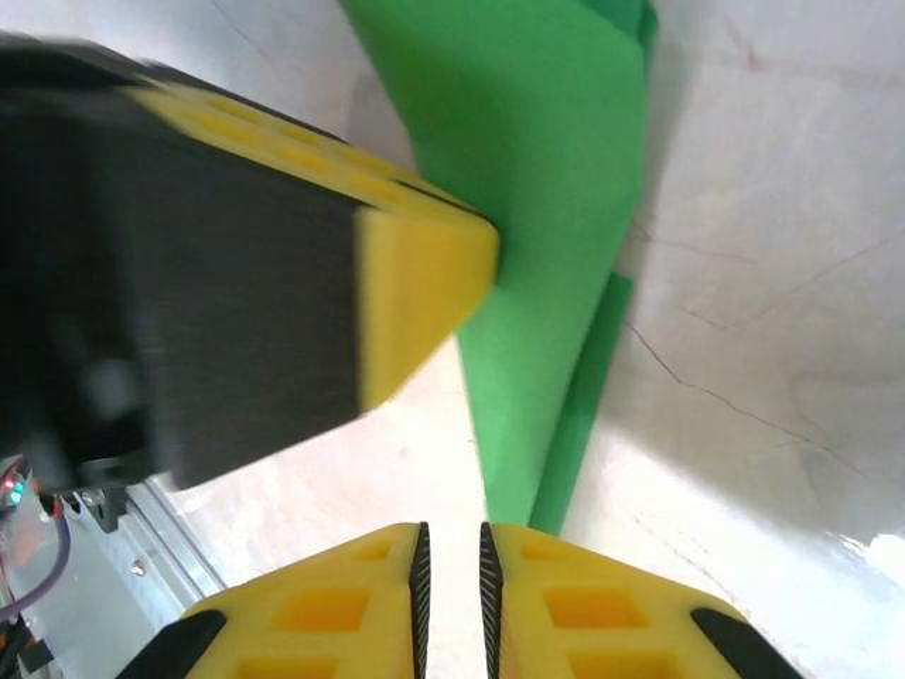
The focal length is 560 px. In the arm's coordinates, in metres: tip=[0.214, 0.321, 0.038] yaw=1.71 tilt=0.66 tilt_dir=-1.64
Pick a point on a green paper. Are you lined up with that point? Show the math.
Green paper: pixel (516, 95)
Going straight down, the gripper lands at: (552, 461)
Gap right in the image ≈ -0.010 m
Gap up in the image ≈ 0.072 m
Image right, in the arm's axes = (cos(yaw), sin(yaw)) = (cos(1.71), sin(1.71)) = (-0.139, 0.990)
Image up, in the arm's axes = (-sin(yaw), cos(yaw)) = (-0.990, -0.139)
Move = gap right · image right + gap up · image up = -0.010 · (-0.139, 0.990) + 0.072 · (-0.990, -0.139) = (-0.070, -0.020) m
Goal = tip + move = (0.214, 0.321) + (-0.070, -0.020) = (0.144, 0.301) m
Length of the move = √((-0.070)² + (-0.020)²) = 0.073 m
Lined up (within 0.02 m)? 0.073 ≥ 0.02, so no
